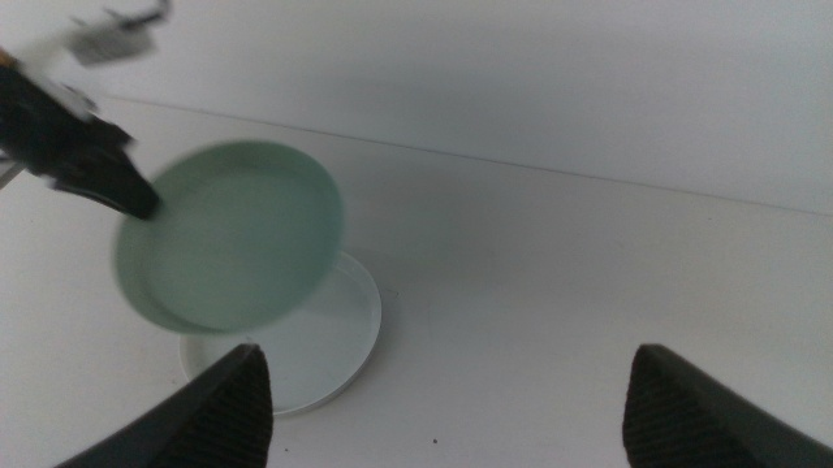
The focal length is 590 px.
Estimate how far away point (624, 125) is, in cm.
61.8
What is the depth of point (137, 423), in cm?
8.6
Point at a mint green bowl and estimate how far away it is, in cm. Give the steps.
Position in the image: (227, 260)
Edges: (114, 253), (342, 221)
Size in pixels = √((342 − 114)² + (253 − 221)²) = 230 px
True size ≈ 18.0 cm
Distance = focal length × true size ÷ size in pixels = 590 × 18.0 ÷ 230 = 46.2 cm
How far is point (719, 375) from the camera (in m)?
0.507
